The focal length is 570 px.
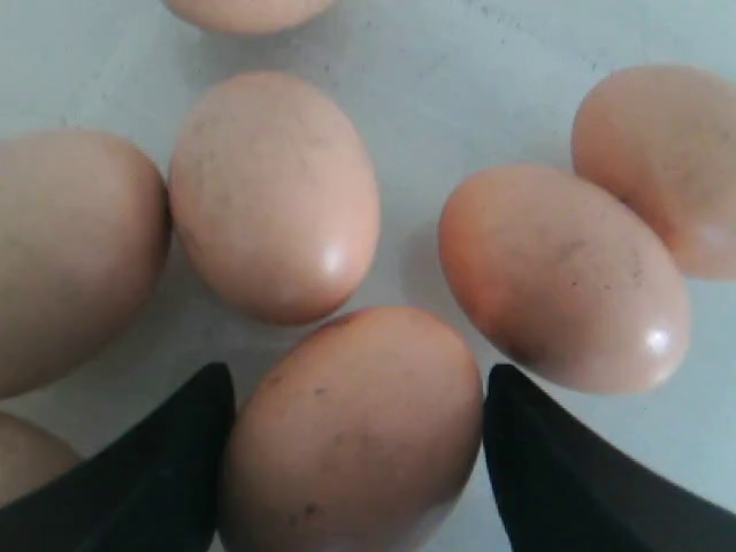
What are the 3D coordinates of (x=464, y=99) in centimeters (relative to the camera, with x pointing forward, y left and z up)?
(16.5, -2.8, 4.5)

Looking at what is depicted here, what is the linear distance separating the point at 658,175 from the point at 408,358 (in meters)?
0.072

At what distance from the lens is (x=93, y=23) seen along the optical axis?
15.2 cm

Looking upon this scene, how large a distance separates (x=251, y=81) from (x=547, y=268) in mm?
69

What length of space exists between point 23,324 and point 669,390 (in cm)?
15.2

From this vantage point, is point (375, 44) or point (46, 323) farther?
point (375, 44)

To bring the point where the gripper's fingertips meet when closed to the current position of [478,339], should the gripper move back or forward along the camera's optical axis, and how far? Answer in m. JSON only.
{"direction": "forward", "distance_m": 0.027}

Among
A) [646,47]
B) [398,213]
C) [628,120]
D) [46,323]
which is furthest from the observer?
[646,47]

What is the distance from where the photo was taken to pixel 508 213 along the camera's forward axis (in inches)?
4.55

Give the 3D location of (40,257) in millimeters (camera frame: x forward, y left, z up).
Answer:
(95, 54, -1)

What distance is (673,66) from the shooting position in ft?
0.436

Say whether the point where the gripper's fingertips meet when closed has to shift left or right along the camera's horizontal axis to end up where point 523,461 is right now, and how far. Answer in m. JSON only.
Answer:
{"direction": "right", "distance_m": 0.028}

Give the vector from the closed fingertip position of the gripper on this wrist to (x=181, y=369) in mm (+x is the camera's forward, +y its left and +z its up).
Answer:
(14, 43, 4)

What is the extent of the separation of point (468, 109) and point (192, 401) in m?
0.112

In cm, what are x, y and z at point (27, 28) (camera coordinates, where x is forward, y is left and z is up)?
(14.9, 8.8, 5.8)

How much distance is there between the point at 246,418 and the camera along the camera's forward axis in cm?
9.7

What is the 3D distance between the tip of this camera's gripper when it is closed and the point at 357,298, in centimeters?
3.2

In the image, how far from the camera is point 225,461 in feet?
0.321

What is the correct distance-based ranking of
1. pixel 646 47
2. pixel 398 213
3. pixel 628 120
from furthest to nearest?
1. pixel 646 47
2. pixel 398 213
3. pixel 628 120

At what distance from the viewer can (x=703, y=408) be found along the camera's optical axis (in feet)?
0.504

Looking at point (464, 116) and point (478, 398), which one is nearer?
point (478, 398)

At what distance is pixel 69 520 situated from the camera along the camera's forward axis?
0.066m

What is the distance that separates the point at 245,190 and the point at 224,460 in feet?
0.154

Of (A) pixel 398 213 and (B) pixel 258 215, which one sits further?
(A) pixel 398 213

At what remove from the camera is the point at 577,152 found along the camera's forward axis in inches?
5.59

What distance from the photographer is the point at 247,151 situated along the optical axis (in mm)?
101
